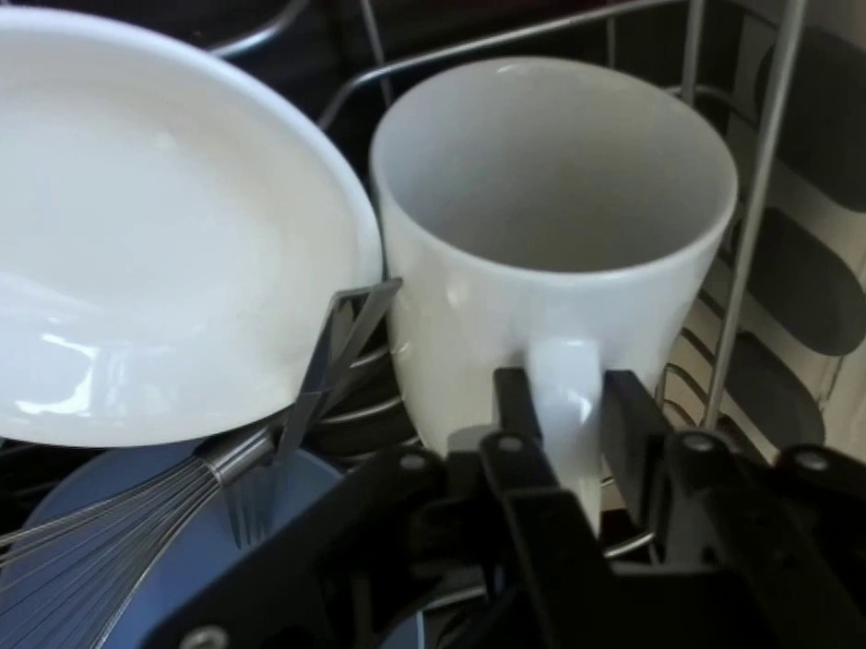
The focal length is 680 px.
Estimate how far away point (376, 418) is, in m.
0.286
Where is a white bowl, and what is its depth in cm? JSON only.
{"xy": [83, 230], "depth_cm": 17.7}
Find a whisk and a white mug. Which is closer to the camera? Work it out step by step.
Whisk: at (129, 525), depth ≈ 24.6 cm
White mug: at (452, 323), depth ≈ 16.8 cm
Depths: 16.8 < 24.6
Closer to the camera: white mug
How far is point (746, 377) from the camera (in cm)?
26.8
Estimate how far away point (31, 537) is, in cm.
25.9
